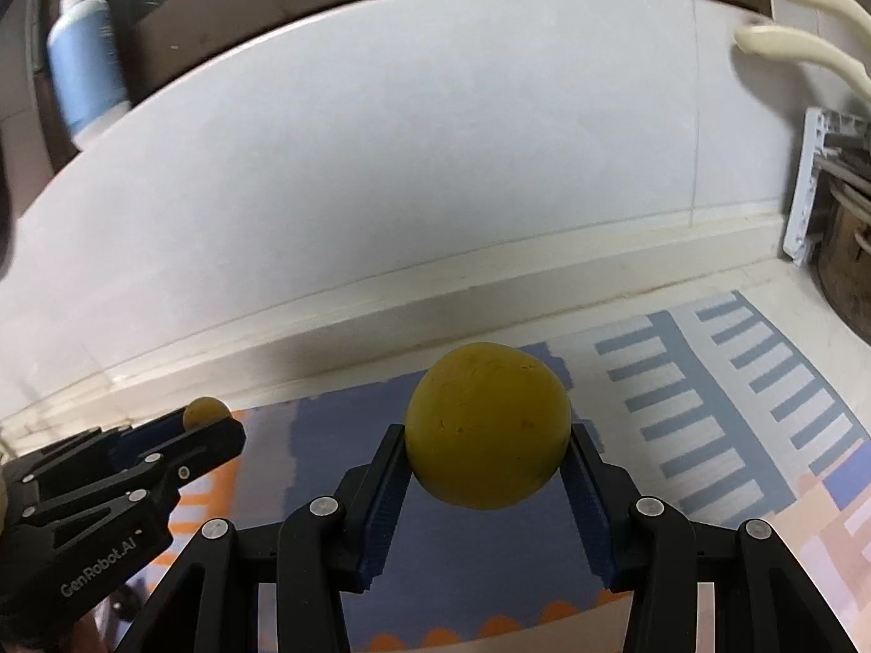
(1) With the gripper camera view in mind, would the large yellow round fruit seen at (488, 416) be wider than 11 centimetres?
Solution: no
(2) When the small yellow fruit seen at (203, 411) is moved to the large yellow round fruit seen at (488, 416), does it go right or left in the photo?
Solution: right
